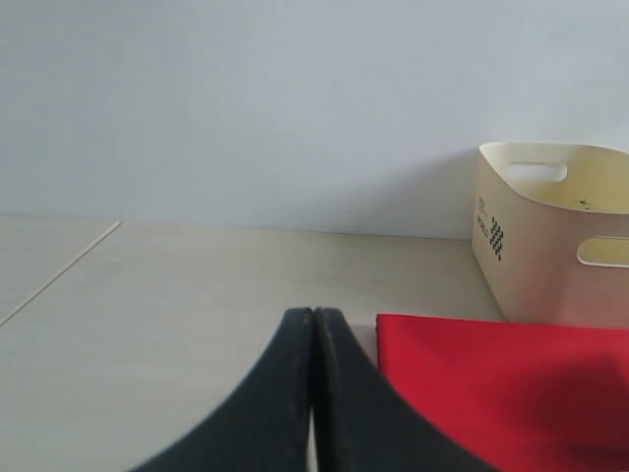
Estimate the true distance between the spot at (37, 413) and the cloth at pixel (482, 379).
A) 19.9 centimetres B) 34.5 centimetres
B)
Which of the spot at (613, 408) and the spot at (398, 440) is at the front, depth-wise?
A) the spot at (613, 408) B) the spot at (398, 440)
B)
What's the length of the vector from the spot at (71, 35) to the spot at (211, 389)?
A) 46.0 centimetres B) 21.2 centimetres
A)
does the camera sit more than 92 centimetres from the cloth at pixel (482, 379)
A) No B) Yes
A)
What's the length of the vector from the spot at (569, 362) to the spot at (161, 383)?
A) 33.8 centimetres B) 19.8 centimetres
A)
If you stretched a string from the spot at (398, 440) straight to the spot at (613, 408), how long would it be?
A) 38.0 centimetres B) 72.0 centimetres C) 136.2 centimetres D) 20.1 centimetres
A)
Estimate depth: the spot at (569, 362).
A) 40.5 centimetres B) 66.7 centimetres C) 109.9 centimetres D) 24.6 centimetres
A)
